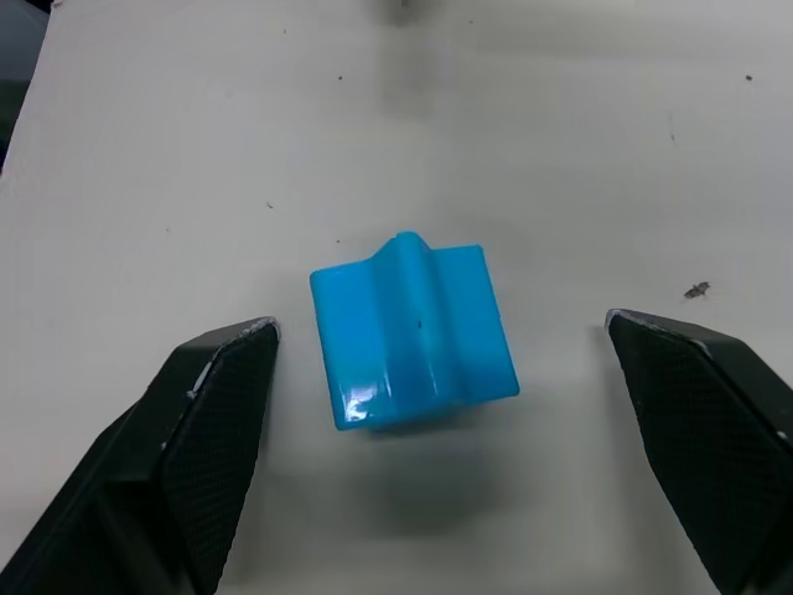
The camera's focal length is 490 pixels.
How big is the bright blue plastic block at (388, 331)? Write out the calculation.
Physical span ≈ 3.2 cm
Edges: (323, 348), (496, 304)
Span in the image = √((496 - 323)² + (348 - 304)²) = 179 px
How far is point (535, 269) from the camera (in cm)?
11.1
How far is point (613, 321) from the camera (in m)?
0.10
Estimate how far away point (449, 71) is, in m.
0.13
